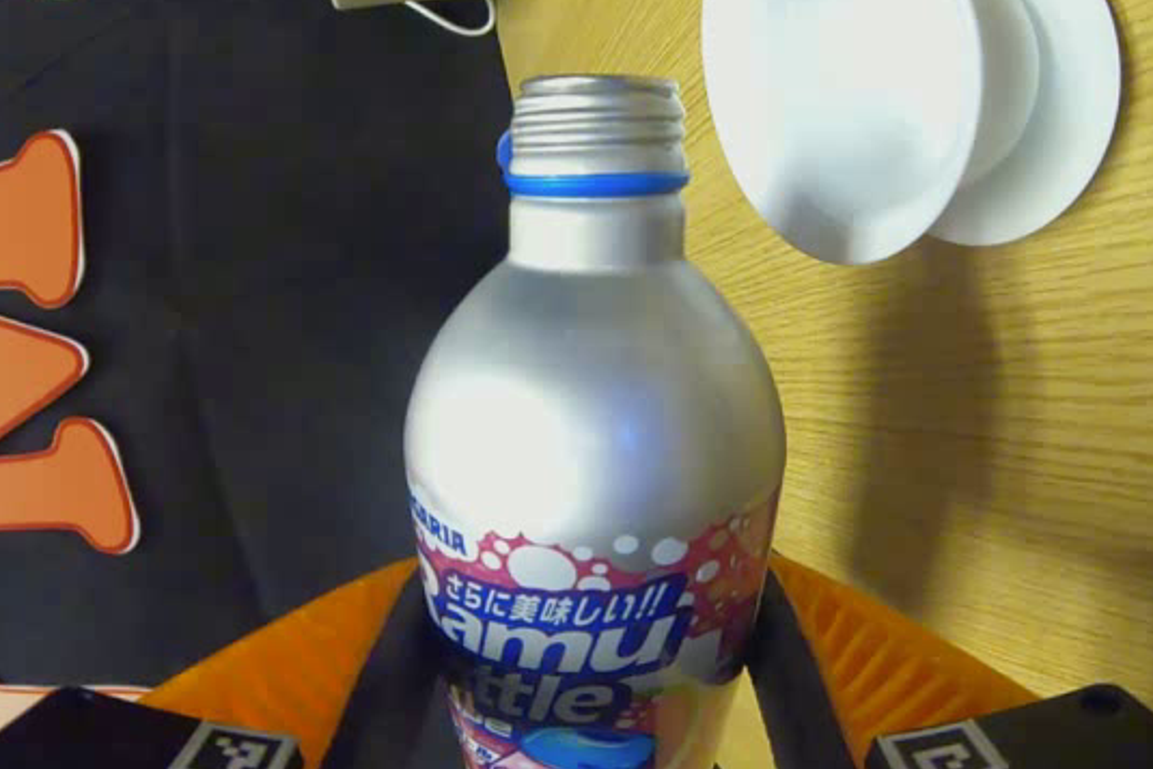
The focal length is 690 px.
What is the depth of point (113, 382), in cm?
45.0
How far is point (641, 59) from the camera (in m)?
0.339
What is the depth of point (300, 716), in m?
0.074
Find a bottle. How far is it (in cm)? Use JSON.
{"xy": [591, 414], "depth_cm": 8.8}
